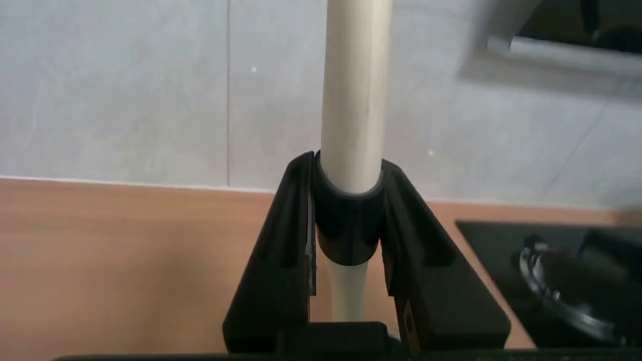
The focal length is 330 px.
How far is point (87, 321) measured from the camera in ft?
1.354

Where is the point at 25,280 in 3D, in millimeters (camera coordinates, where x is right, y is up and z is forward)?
(-403, -132, 438)

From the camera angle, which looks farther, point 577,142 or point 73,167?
point 577,142

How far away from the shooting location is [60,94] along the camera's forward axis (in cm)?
53.1

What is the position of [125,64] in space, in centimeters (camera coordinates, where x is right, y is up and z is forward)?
(-31.3, 19.0, 51.7)

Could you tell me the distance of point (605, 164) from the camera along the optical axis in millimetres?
847

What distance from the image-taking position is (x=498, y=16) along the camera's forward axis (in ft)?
1.854

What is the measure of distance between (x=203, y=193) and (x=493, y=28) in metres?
0.620

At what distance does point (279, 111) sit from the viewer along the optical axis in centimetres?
60.7

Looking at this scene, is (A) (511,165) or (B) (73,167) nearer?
(B) (73,167)

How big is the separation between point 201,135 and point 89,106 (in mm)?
184

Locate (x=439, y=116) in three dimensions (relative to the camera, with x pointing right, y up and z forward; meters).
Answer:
(0.243, 0.138, 0.672)

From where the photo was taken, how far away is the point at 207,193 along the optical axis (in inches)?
25.70

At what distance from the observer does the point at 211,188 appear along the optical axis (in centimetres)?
68.0

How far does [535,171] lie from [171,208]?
848 millimetres

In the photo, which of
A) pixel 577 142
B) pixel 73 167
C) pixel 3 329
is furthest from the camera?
pixel 577 142

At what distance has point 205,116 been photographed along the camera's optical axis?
590 mm

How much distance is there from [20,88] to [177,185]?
285 mm

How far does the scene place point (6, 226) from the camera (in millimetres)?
499

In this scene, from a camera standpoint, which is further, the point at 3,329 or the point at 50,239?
the point at 50,239

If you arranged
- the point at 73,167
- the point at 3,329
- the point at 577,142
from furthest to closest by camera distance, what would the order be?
1. the point at 577,142
2. the point at 73,167
3. the point at 3,329

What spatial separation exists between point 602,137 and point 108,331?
1065 millimetres

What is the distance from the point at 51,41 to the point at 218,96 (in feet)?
0.813
